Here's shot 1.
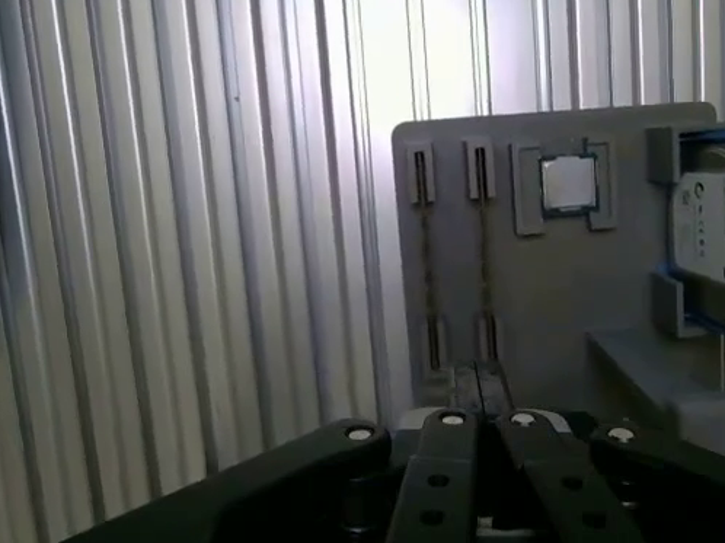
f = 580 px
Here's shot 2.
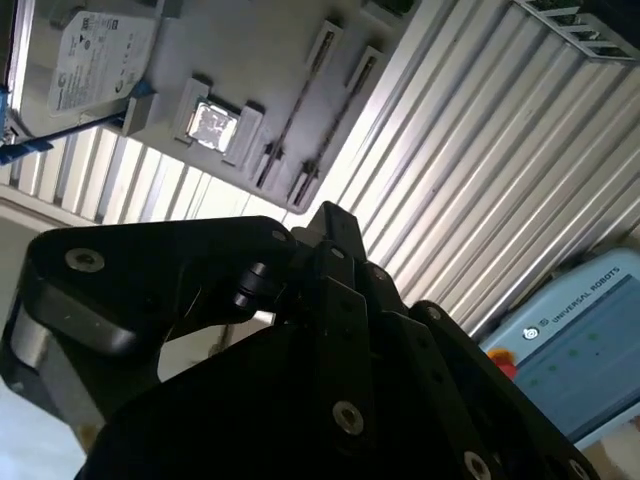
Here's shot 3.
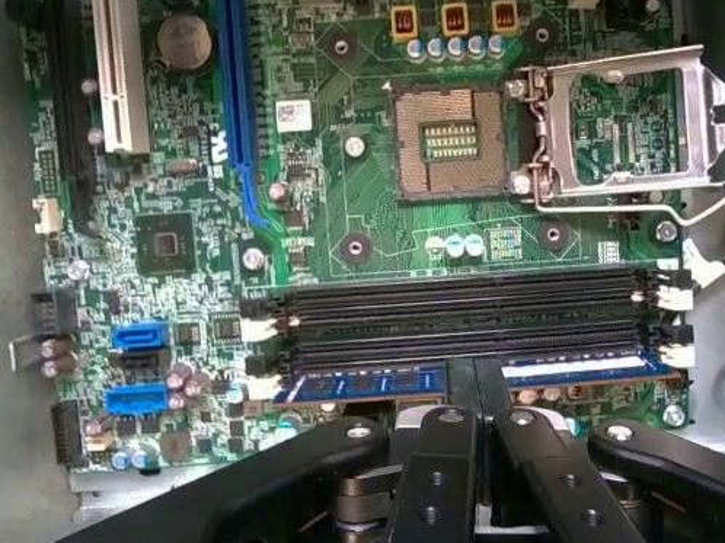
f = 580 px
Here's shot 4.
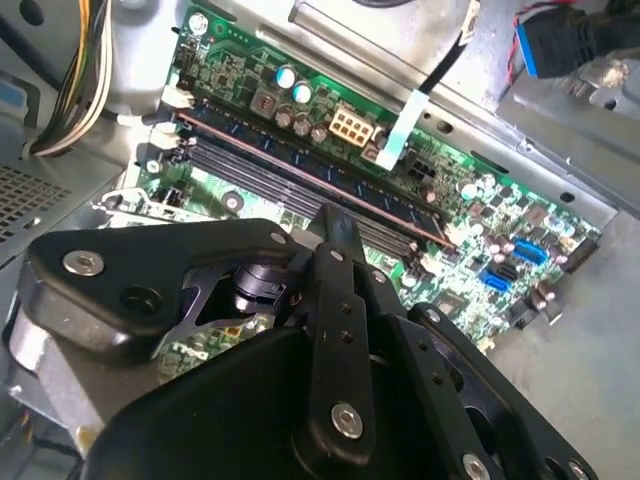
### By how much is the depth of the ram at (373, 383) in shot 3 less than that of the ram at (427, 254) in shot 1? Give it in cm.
16.4

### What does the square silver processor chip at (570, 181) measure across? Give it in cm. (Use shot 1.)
3.3

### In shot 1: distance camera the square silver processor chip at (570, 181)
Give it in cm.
35.1

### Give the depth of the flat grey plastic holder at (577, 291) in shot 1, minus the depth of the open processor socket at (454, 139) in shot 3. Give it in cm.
15.6

